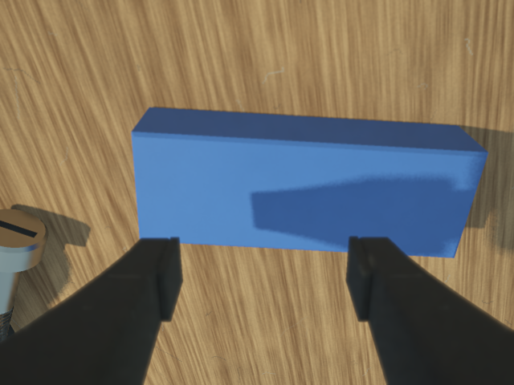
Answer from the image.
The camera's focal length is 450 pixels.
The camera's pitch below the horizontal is 62 degrees.
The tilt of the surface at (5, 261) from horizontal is 19 degrees.
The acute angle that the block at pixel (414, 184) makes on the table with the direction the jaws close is 4 degrees.
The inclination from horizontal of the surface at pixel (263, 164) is 0 degrees.
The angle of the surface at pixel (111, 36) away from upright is 90 degrees.
